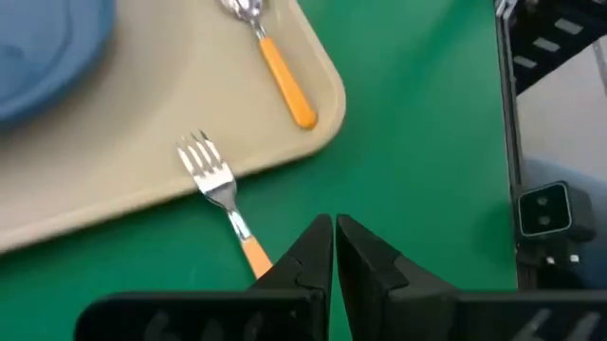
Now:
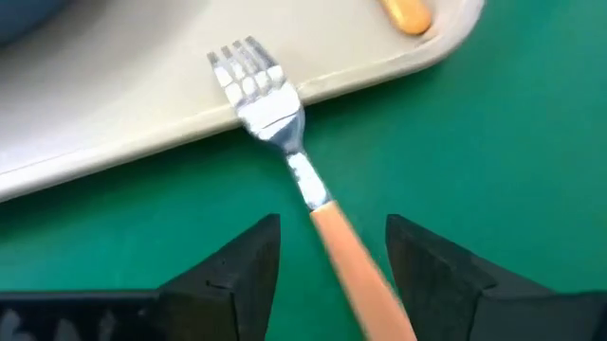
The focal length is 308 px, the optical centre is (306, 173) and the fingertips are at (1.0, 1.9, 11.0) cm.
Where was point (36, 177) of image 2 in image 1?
[43, 231]
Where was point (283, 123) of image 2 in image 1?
[223, 190]
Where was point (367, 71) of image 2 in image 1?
[278, 154]
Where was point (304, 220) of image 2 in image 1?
[240, 254]
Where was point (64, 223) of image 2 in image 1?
[54, 263]
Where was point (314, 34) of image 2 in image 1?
[245, 126]
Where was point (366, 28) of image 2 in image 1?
[280, 124]
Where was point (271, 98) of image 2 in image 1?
[217, 173]
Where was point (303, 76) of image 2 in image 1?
[235, 158]
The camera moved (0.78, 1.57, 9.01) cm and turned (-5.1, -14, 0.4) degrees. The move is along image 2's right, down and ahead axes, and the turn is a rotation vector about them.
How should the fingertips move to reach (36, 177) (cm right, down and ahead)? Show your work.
Match in image 1: (43, 231)
Lens distortion: small
With the camera's turn undone = (43, 231) rotated by (5.1, 14, -0.4) degrees = (155, 198)
Shift in x = 155 - 36 = 119 px
Pixels from centre = 155 - 306 = -151 px
Depth = (focal length * move right - pixels from centre * move ahead) / shift = (308 * 0.78 - (-151) * 9.01) / 119 = (240.24 - (-1360.51)) / 119 = 1600.75 / 119 = 13.5 cm
Right of the camera ≈ -12.0 cm
Down from the camera ≈ 0.2 cm
Offset = (right, down, depth) - fingertips = (-12.0, 0.2, 13.5) - (1.0, 1.9, 11.0) = (-13.0, -1.7, 2.5) cm
Between the fingers? no
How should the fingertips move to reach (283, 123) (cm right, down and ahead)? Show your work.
Match in image 1: (223, 190)
Lens distortion: small
With the camera's turn undone = (223, 190) rotated by (5.1, 14, -0.4) degrees = (300, 163)
Shift in y = 163 - 123 = 40 px
Pixels from centre = 163 - 173 = -10 px
Depth = (focal length * move down - pixels from centre * move ahead) / shift = (308 * 1.57 - (-10) * 9.01) / 40 = (483.56 - (-90.1)) / 40 = 573.66 / 40 = 14.3 cm
Right of the camera = (x - centre x) * depth / focal length = (283 - 306) * 14.3 / 308 = -1.1 cm
Down from the camera = (y - centre y) * depth / focal length = (123 - 173) * 14.3 / 308 = -2.3 cm
Offset = (right, down, depth) - fingertips = (-1.1, -2.3, 14.3) - (1.0, 1.9, 11.0) = (-2.1, -4.2, 3.3) cm
Between the fingers? no
